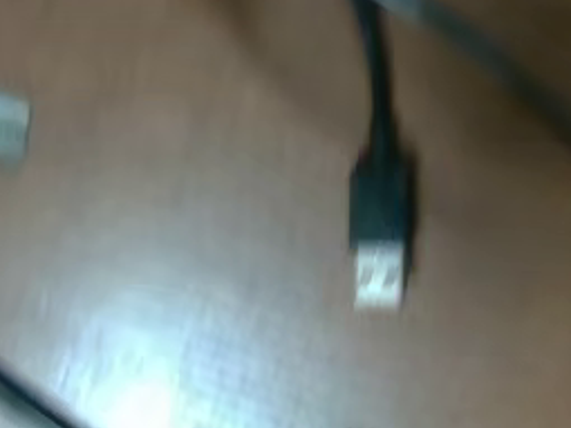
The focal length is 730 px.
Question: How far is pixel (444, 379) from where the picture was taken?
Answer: About 18.4 cm.

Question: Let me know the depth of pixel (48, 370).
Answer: About 19.7 cm.

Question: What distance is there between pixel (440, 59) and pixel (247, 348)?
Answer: About 8.8 cm.

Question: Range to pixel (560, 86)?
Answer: About 17.5 cm.

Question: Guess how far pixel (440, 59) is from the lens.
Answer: About 17.8 cm.

